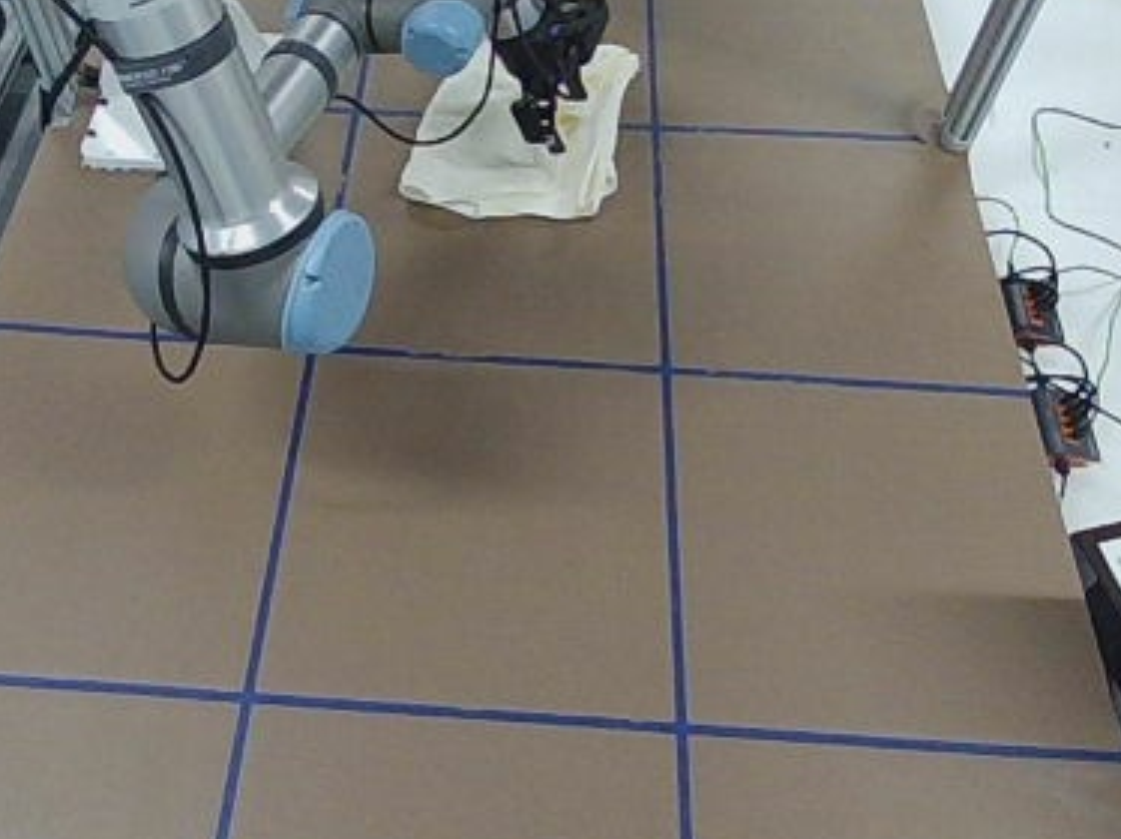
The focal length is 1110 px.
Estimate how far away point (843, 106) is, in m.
1.50
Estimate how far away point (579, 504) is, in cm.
114.0
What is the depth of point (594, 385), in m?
1.22
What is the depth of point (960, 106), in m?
1.38
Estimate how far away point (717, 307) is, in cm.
129.3
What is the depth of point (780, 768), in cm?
98.6
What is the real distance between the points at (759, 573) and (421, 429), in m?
0.38
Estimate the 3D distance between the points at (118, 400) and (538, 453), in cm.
46.4
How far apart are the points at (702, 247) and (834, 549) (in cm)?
41.8
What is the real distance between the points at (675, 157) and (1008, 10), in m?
0.41
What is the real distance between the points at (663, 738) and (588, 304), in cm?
50.9
